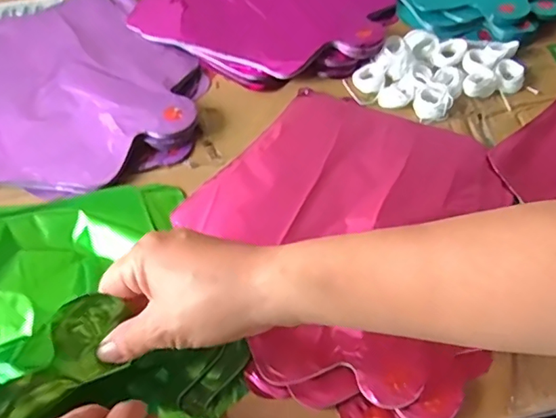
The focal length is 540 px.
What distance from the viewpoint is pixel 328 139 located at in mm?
451

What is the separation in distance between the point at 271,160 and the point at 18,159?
0.690 feet

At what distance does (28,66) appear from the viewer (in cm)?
53.6

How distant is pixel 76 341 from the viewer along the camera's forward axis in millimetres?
324

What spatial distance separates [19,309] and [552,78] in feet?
1.569

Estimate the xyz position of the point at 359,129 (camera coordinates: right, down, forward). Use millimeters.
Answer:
(70, -66, 453)

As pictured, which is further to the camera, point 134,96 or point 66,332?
point 134,96

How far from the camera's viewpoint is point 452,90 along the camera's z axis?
0.464 m

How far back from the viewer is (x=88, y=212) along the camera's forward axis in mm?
431

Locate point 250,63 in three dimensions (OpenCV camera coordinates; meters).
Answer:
(-0.022, -0.130, 0.506)

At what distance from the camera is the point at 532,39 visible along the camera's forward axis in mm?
493

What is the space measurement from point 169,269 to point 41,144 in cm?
24.8

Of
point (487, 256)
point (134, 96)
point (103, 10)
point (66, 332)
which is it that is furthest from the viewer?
point (103, 10)

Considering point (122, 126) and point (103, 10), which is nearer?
point (122, 126)

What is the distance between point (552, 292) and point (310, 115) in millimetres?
285

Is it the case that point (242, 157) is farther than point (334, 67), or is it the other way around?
point (334, 67)

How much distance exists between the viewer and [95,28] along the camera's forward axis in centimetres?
55.5

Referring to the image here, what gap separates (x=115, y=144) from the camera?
18.25 inches

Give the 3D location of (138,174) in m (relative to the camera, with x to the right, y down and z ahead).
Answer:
(-0.109, -0.026, 0.454)

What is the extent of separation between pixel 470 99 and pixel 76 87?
0.344m

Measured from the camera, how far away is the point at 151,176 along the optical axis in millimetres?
453

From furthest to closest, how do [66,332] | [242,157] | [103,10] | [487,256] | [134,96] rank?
[103,10]
[134,96]
[242,157]
[66,332]
[487,256]

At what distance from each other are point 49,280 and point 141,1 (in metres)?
0.316
